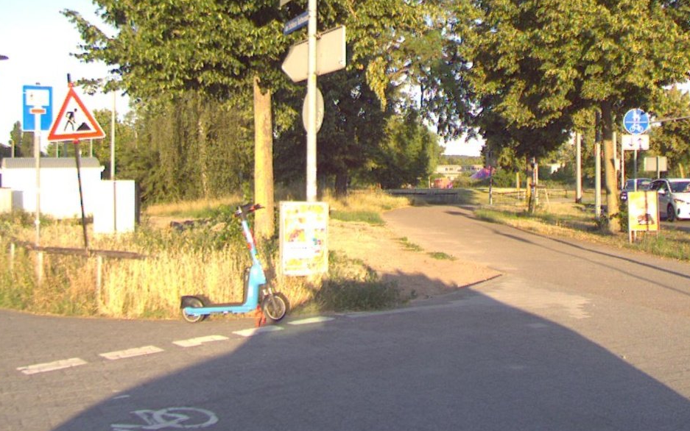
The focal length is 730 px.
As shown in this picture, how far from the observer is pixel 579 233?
749 inches

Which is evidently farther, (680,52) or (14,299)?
(680,52)

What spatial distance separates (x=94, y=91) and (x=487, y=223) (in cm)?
1444

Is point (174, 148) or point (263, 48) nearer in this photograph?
point (263, 48)

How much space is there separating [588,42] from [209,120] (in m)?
18.1

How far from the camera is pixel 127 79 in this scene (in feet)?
38.0

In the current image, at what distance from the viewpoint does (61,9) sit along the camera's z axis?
36.0 ft

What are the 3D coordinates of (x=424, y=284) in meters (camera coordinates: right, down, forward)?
(1.15, 0.95, 10.68)

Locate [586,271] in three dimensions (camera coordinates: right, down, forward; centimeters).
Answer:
(387, 86, 1185)

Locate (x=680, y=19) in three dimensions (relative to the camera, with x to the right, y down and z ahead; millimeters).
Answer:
(8445, -4782, 18281)

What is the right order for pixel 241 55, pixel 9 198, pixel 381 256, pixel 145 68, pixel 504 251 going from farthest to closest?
pixel 9 198, pixel 504 251, pixel 381 256, pixel 241 55, pixel 145 68

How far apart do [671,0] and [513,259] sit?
32.8 ft

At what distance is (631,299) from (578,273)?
2.38 m

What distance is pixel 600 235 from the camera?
719 inches

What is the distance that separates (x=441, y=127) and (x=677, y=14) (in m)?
23.3

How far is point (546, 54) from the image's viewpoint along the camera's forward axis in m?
17.5

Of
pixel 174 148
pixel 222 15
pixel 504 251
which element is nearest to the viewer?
pixel 222 15

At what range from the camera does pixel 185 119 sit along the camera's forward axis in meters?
31.5

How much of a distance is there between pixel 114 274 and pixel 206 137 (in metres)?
26.2

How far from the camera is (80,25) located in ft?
36.4

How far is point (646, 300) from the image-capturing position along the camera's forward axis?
9.21 meters

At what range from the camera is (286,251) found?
900cm

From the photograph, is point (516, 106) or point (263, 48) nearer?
point (263, 48)
